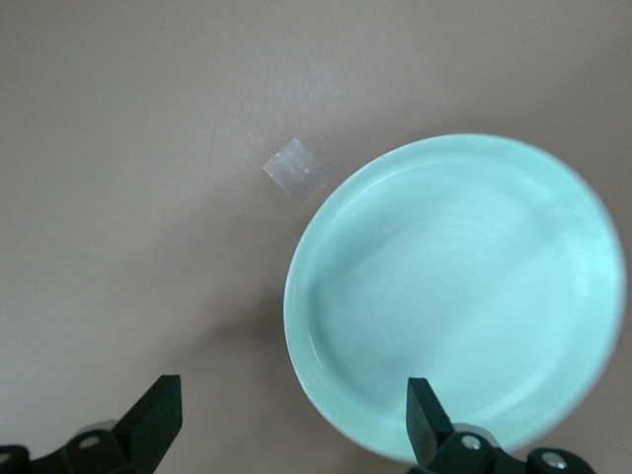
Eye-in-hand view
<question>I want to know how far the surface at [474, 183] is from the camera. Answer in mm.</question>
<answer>205 millimetres</answer>
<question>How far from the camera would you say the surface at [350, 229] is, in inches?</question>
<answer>8.2 inches</answer>
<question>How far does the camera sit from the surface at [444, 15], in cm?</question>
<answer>19.5 centimetres</answer>
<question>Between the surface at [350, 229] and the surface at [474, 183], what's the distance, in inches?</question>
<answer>2.8 inches</answer>
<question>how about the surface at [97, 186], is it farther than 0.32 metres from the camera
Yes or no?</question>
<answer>no</answer>
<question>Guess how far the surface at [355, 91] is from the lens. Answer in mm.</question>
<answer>200 millimetres</answer>
